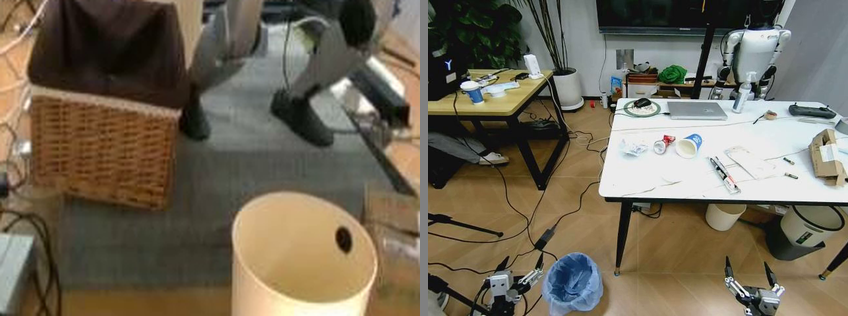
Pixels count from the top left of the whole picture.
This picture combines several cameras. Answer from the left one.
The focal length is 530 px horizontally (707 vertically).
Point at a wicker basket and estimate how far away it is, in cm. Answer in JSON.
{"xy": [110, 105], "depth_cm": 105.6}
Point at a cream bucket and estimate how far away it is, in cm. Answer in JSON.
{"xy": [299, 310], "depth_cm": 74.5}
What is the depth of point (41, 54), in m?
1.101
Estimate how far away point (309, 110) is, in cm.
141.9
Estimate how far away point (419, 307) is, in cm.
87.2
